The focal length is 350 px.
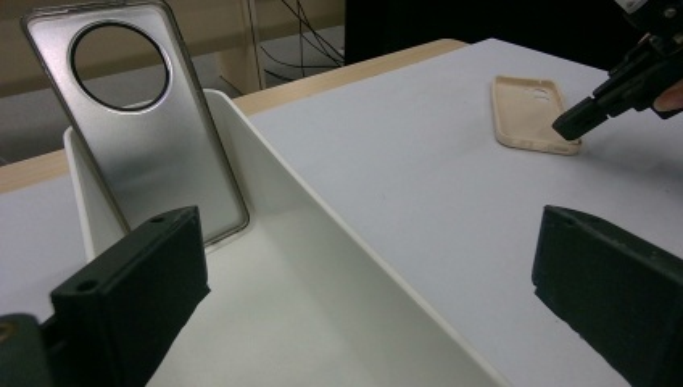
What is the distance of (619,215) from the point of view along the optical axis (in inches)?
11.32

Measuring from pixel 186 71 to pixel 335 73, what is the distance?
36.1 centimetres

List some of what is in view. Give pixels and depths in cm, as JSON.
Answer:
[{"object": "cream phone case", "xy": [525, 113], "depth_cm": 41.5}, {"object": "silver phone case", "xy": [137, 121], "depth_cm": 22.1}, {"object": "white bin", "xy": [322, 212], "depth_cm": 15.8}]

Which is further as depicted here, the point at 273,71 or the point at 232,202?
the point at 273,71

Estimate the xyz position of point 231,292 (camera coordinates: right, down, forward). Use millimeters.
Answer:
(-72, 65, 230)

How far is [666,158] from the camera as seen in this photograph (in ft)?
1.14

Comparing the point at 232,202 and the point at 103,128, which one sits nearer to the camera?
the point at 103,128

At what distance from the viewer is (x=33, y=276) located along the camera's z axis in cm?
24.2

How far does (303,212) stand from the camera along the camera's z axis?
17.9 cm

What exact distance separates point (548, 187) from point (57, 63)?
1.228 ft

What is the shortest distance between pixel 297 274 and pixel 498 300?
0.434 ft

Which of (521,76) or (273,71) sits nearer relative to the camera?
(521,76)

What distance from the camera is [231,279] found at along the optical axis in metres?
0.24

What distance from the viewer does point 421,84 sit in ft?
1.59

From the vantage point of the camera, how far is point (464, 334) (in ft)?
0.68

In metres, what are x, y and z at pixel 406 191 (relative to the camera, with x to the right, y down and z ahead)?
(0.058, -0.003, 0.310)

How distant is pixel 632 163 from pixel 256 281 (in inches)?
14.64

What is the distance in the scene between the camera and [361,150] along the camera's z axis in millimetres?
360
